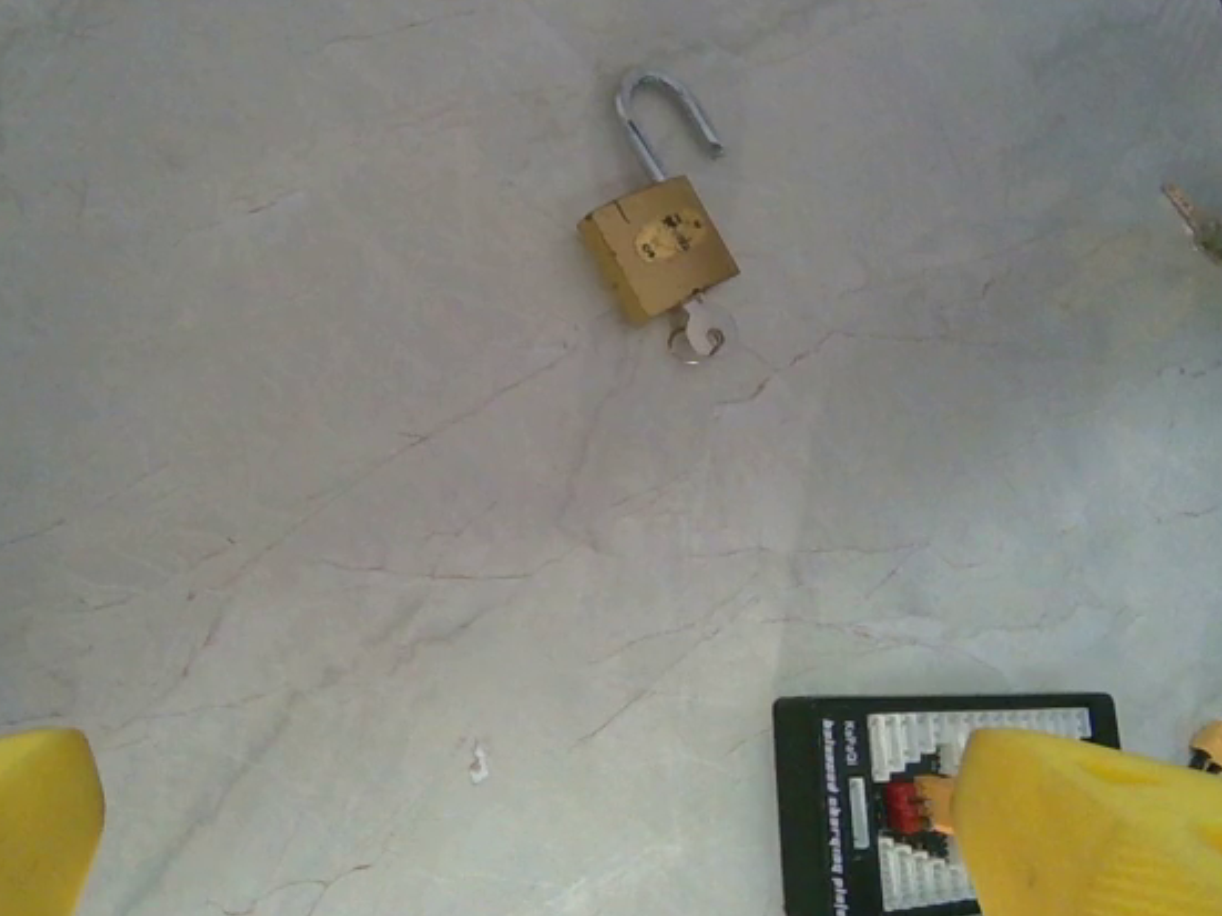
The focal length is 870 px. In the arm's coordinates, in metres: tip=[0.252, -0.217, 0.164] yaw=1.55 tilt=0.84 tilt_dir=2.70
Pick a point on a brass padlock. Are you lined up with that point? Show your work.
Brass padlock: at (657, 247)
Where the gripper would land if it went straight down: (284, 739)
Offset right in the image ≈ 0.102 m
Offset up in the image ≈ 0.149 m
Image right, in the arm's axes = (cos(yaw), sin(yaw)) = (cos(1.55), sin(1.55)) = (0.021, 1.000)
Image up, in the arm's axes = (-sin(yaw), cos(yaw)) = (-1.000, 0.021)
Move = offset right · image right + offset up · image up = 0.102 · (0.021, 1.000) + 0.149 · (-1.000, 0.021) = (-0.147, 0.105) m
New position = tip + move = (0.252, -0.217) + (-0.147, 0.105) = (0.105, -0.112) m
Distance to move = √((-0.147)² + 0.105²) = 0.181 m
Lined up (within 0.02 m)? 0.181 ≥ 0.02, so no
